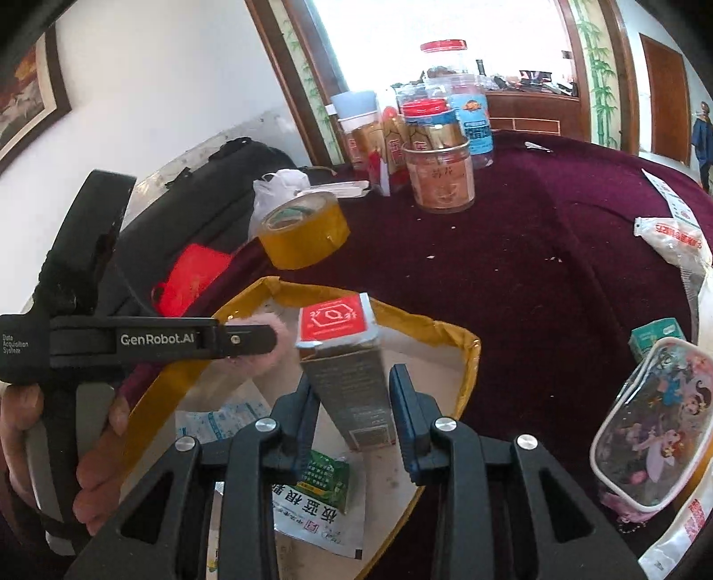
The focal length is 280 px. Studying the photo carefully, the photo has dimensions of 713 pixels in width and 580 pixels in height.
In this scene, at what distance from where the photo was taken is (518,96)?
26.89 inches

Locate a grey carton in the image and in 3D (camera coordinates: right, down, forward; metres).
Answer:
(352, 384), at (-0.001, 0.031, 0.096)

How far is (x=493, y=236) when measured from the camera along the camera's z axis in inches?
9.84

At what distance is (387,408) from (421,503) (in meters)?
0.06

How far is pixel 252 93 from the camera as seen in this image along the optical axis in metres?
1.12

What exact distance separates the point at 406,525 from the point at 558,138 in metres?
0.67

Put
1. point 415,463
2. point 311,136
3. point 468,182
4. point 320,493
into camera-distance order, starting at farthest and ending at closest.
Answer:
point 311,136 > point 468,182 > point 320,493 > point 415,463

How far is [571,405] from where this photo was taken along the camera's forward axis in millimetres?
117

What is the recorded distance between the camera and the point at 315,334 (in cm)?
9.2

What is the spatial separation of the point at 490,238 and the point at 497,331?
0.389 feet

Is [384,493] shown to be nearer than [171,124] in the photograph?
Yes

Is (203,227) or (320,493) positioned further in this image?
(203,227)

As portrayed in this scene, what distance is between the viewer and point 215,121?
3.476ft

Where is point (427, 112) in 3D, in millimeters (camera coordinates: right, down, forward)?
(77, -198, 235)

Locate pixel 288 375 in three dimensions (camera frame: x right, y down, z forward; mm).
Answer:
(-48, 55, 189)

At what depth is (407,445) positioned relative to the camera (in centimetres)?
7.3

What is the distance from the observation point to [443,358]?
16.1 cm

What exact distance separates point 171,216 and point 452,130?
1.13m
